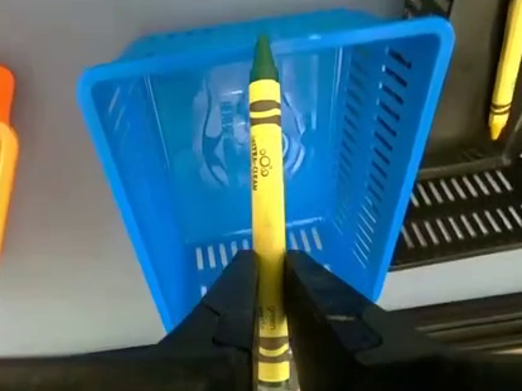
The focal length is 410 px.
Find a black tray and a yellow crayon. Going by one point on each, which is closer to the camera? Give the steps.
Black tray: pixel (516, 193), depth ≈ 22.9 cm
Yellow crayon: pixel (264, 87), depth ≈ 10.8 cm
Depths: 10.8 < 22.9
Answer: yellow crayon
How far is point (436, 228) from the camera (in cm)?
22.0
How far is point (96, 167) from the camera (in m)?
0.204
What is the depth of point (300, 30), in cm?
13.0
